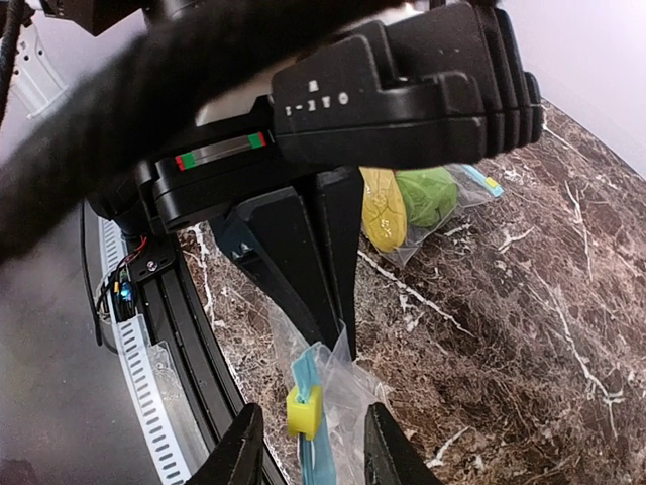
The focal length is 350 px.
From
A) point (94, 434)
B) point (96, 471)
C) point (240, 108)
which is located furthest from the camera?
point (94, 434)

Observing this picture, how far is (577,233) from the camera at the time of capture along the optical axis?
0.374 meters

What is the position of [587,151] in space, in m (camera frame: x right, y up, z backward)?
(0.472, 0.158, -0.451)

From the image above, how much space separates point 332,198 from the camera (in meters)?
0.118

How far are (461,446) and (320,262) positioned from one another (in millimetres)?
281

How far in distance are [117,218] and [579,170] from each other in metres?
0.697

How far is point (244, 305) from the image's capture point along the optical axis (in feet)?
1.289

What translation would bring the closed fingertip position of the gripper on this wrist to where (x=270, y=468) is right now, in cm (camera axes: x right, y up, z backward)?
(-4.3, -16.9, -19.6)

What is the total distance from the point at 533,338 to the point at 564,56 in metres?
0.533

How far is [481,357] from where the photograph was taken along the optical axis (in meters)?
0.319

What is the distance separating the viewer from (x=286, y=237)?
0.112 metres

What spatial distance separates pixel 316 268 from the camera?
120mm

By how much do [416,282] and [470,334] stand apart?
86 mm

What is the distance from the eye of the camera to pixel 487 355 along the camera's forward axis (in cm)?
31.9

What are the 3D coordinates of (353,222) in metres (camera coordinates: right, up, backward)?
(0.015, 0.007, -0.125)

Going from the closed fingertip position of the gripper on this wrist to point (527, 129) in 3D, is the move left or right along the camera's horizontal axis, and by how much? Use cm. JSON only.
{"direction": "right", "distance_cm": 3.5}

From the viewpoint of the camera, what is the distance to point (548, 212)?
40.0 centimetres

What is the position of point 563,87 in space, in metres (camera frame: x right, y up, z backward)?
(0.489, 0.304, -0.506)

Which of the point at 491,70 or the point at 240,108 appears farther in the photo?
the point at 240,108

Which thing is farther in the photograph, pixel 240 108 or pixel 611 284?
pixel 611 284

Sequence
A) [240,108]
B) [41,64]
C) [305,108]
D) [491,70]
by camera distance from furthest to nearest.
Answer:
[41,64] > [240,108] > [305,108] > [491,70]

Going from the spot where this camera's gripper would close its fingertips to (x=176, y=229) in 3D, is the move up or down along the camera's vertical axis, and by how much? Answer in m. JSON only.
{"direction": "up", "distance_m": 0.056}

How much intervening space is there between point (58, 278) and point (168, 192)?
0.524 m

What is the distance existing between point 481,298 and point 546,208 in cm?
18.0

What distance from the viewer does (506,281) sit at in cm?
36.1

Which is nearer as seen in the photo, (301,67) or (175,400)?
(301,67)

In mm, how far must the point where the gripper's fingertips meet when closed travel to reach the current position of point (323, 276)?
50
